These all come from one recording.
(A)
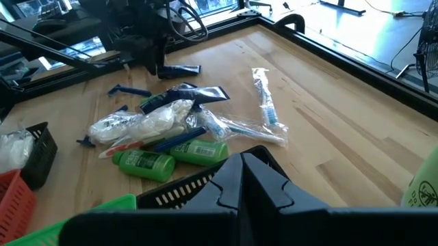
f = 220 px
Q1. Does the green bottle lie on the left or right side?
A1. left

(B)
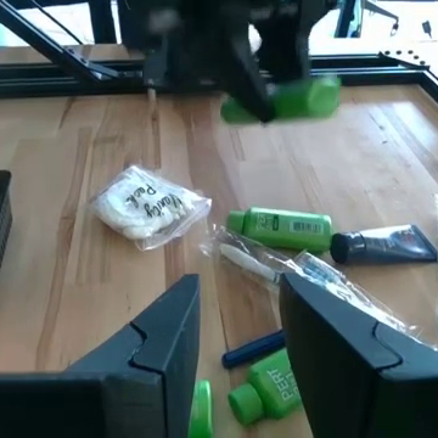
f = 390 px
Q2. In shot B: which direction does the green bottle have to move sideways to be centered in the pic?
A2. left

